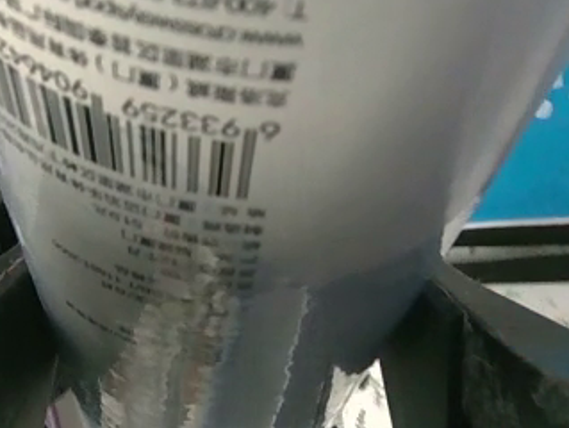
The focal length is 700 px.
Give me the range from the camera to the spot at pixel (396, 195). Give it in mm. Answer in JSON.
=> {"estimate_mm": 73}
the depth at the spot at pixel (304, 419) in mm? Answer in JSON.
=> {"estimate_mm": 124}
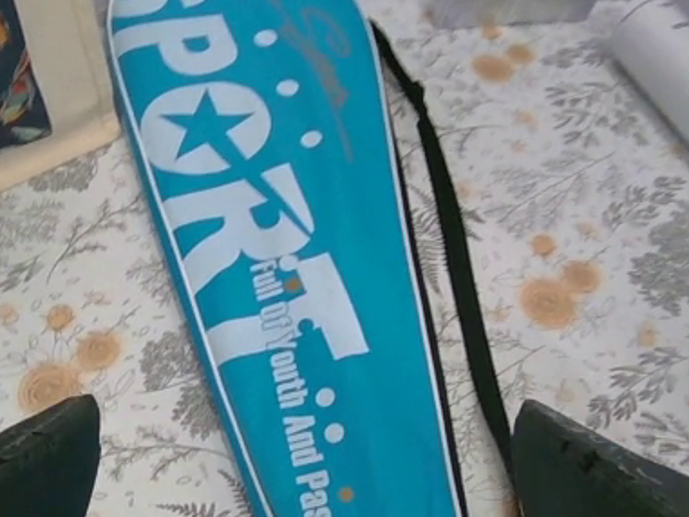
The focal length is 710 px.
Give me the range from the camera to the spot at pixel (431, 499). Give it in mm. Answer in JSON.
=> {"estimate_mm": 401}
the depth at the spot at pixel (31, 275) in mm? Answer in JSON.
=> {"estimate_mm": 497}
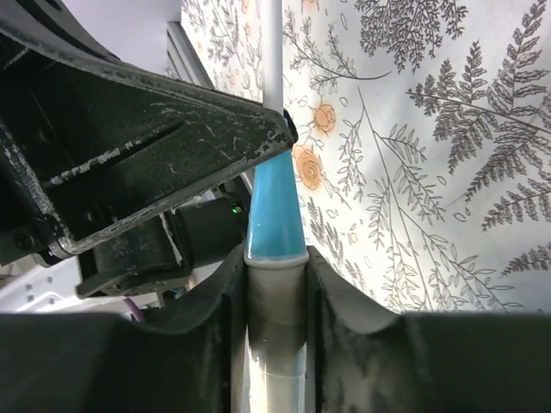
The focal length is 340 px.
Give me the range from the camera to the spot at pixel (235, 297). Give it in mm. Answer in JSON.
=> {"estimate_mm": 96}
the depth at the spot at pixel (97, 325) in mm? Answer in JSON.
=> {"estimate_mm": 33}
